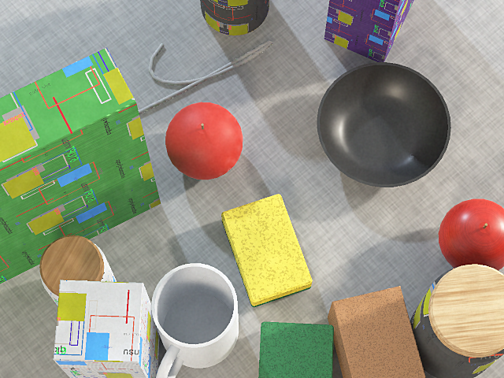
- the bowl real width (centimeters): 13.5
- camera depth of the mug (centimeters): 116.6
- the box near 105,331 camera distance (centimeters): 97.0
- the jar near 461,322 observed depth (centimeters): 103.2
